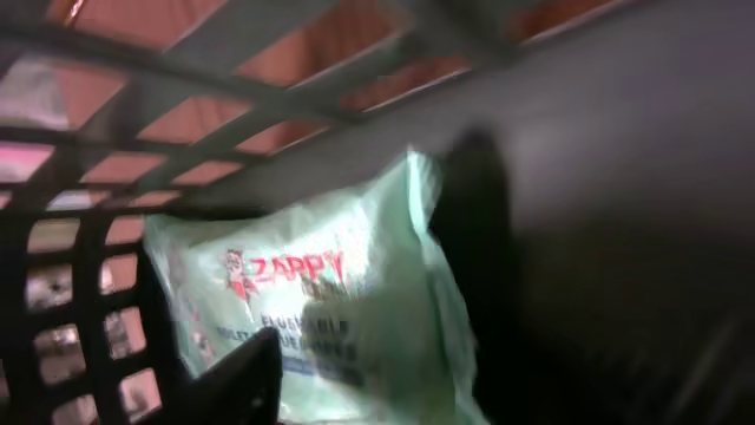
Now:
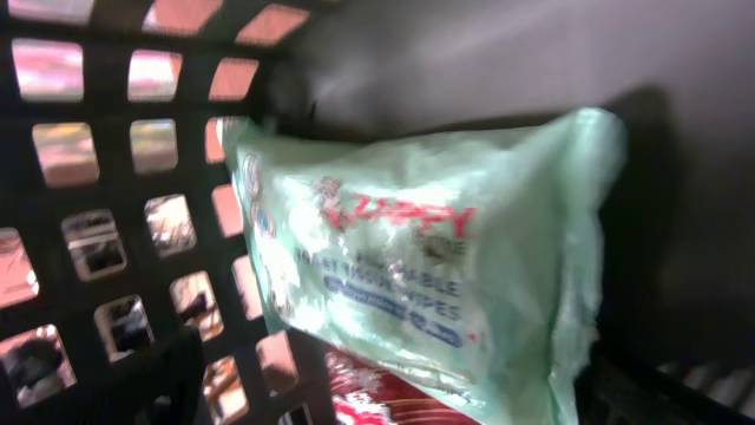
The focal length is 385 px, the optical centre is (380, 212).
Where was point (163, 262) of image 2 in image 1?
[51, 391]
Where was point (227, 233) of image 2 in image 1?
[119, 356]
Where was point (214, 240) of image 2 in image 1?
[106, 364]
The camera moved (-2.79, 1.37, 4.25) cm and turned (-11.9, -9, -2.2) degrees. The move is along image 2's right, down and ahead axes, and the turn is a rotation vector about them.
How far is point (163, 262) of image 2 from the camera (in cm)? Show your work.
In image 1: (51, 391)
Lens distortion: small
Corrected for the turn = (51, 391) rotated by (11.9, 9, 2.2) degrees = (156, 279)
Parallax in y = 279 − 262 = 17 px
Pixels from centre = 279 − 212 = 67 px
Depth = (focal length × move down − pixels from centre × move ahead) / parallax = (385 × 1.37 − 67 × 4.25) / 17 = (527.45 − 284.75) / 17 = 242.7 / 17 = 14.3 cm
